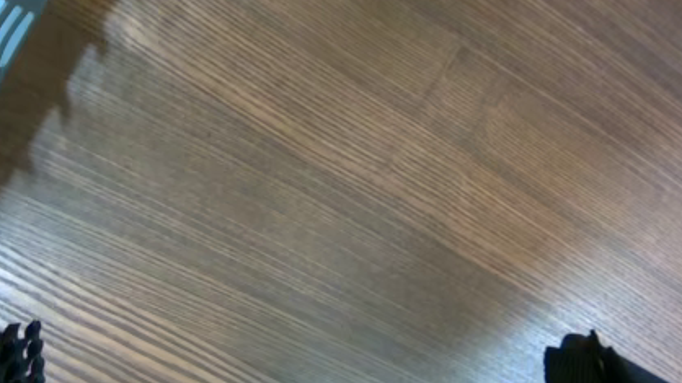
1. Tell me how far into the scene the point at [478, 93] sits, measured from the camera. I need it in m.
Roughly 0.315 metres from the viewpoint.
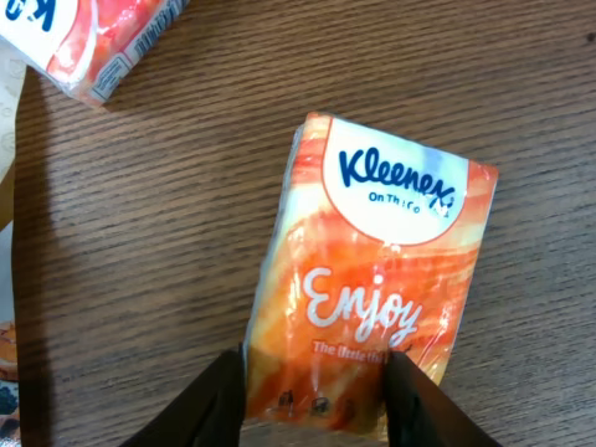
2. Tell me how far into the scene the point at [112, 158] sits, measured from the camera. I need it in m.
Roughly 0.121 metres from the viewpoint.
